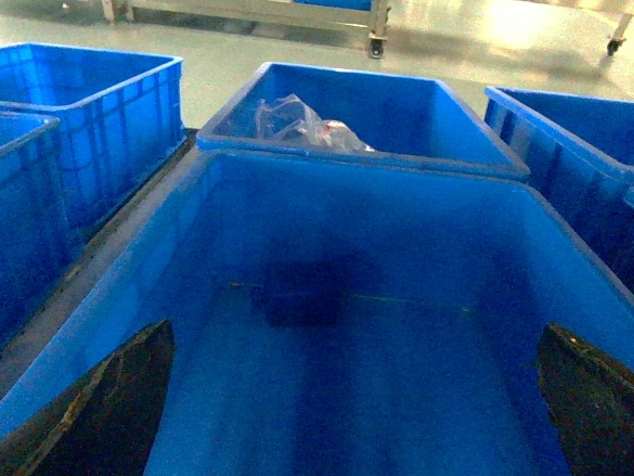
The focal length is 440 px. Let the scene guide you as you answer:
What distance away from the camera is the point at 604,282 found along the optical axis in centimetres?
29.1

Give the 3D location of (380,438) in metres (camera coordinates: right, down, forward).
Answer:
(0.052, 0.165, 0.353)

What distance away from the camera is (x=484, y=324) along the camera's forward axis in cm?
45.9

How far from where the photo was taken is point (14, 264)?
0.407 metres

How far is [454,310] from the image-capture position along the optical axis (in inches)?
19.10

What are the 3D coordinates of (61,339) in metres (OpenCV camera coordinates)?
(-0.118, 0.047, 0.199)

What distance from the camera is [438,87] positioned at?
2.680 feet

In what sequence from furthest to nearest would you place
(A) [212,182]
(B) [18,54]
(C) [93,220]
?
(B) [18,54] > (C) [93,220] > (A) [212,182]

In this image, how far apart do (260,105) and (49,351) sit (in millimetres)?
588

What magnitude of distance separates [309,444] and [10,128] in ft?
1.441

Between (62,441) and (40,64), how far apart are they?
39.99 inches

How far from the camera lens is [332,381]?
0.395 m

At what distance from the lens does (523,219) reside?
0.404m

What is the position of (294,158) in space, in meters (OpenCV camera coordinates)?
(-0.022, -0.077, 0.427)

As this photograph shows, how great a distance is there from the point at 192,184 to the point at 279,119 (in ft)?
1.155

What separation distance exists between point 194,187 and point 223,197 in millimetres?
81

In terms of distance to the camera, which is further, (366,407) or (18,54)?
(18,54)

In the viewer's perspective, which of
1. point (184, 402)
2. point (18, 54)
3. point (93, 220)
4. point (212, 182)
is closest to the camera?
point (184, 402)

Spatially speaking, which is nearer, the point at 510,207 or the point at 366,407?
the point at 366,407

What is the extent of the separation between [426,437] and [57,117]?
500 mm

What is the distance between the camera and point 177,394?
1.198 ft

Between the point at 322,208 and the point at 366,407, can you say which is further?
the point at 322,208

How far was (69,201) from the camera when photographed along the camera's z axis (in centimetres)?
52.1
